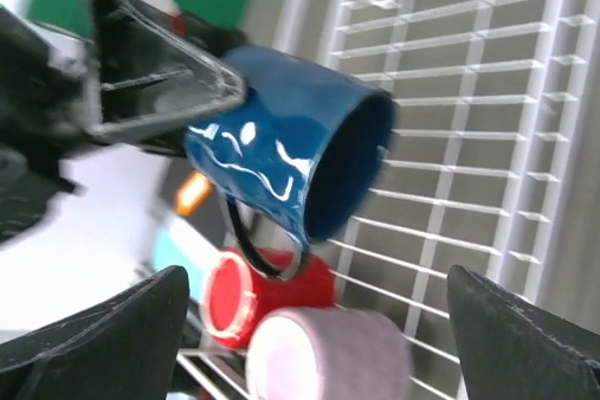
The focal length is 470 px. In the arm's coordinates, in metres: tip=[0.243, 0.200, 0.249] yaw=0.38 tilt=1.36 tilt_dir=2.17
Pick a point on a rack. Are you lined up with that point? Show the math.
Rack: at (475, 24)
Where the gripper would land, going straight down: (581, 338)
Gap right in the picture: about -0.029 m
Gap up in the picture: about 0.273 m
Picture right, in the arm's axes = (cos(yaw), sin(yaw)) = (cos(0.38), sin(0.38)) = (0.929, 0.371)
Picture up, in the arm's axes = (-sin(yaw), cos(yaw)) = (-0.371, 0.929)
Move = gap right * picture right + gap up * picture up = -0.029 * (0.929, 0.371) + 0.273 * (-0.371, 0.929) = (-0.128, 0.243) m
Goal = tip + move = (0.243, 0.200) + (-0.128, 0.243) = (0.115, 0.443) m
Distance to move = sqrt((-0.128)^2 + 0.243^2) = 0.275 m
Lined up (within 0.02 m)? 0.275 >= 0.02, so no
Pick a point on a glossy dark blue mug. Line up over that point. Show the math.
Glossy dark blue mug: at (298, 154)
Where the gripper would land, going straight down: (581, 338)
Gap right in the picture: about -0.029 m
Gap up in the picture: about 0.061 m
Picture right, in the arm's axes = (cos(yaw), sin(yaw)) = (cos(0.38), sin(0.38)) = (0.929, 0.371)
Picture up, in the arm's axes = (-sin(yaw), cos(yaw)) = (-0.371, 0.929)
Move = gap right * picture right + gap up * picture up = -0.029 * (0.929, 0.371) + 0.061 * (-0.371, 0.929) = (-0.050, 0.046) m
Goal = tip + move = (0.243, 0.200) + (-0.050, 0.046) = (0.193, 0.246) m
Distance to move = sqrt((-0.050)^2 + 0.046^2) = 0.068 m
Lined up before moving (within 0.02 m)? 0.068 >= 0.02, so no
